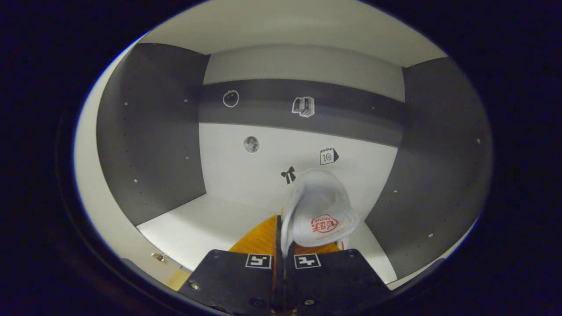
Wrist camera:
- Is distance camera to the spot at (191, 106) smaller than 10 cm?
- No.
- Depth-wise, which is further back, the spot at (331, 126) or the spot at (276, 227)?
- The spot at (331, 126).
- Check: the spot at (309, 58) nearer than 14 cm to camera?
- No.
